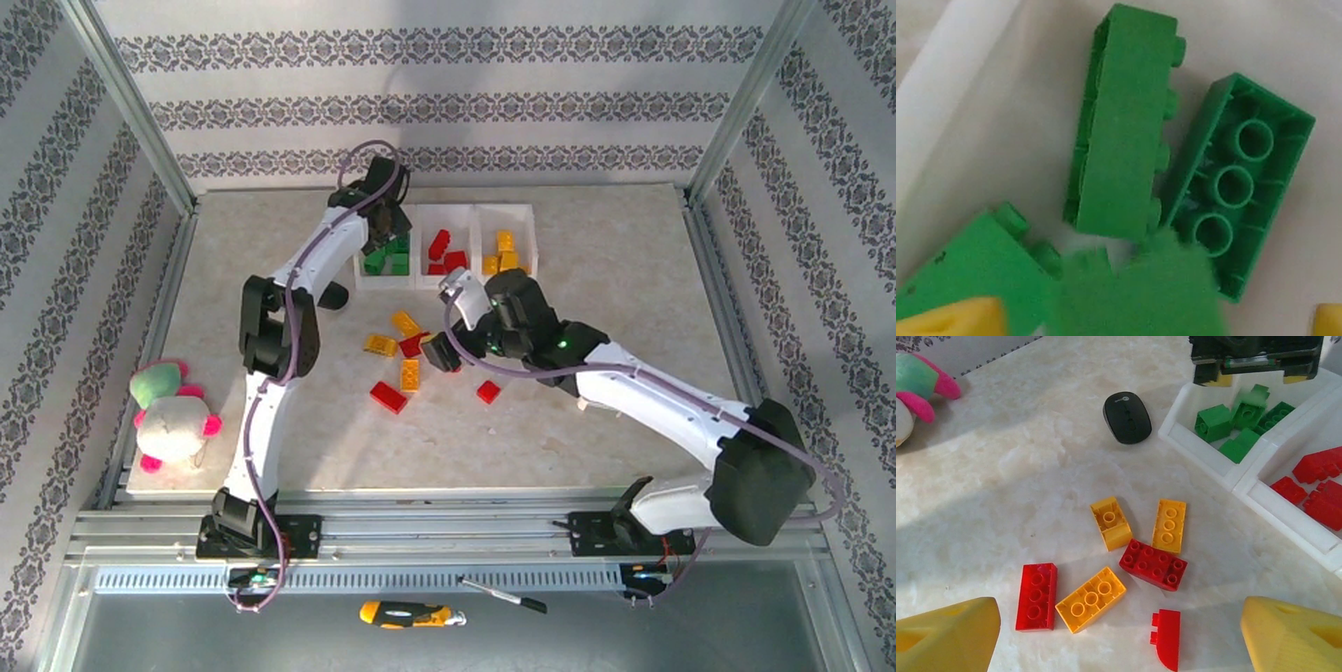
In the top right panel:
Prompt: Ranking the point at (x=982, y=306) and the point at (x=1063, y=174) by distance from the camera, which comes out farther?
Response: The point at (x=1063, y=174)

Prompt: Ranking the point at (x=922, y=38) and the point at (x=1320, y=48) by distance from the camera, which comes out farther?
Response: The point at (x=922, y=38)

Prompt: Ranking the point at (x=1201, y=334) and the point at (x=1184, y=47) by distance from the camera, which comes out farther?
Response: The point at (x=1184, y=47)

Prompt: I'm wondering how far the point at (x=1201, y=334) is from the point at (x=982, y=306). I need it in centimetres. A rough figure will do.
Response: 5 cm

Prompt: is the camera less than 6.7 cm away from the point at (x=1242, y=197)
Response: No

